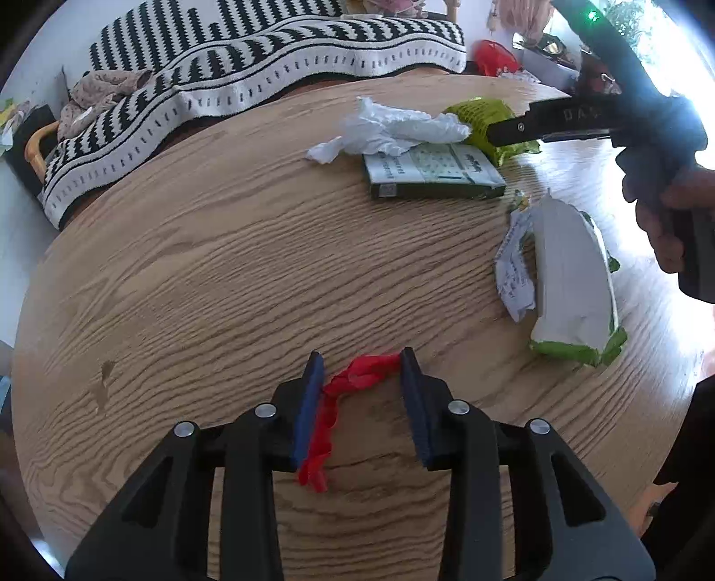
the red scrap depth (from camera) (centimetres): 11.3
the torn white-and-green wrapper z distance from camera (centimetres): 11.4
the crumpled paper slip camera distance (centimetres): 13.3
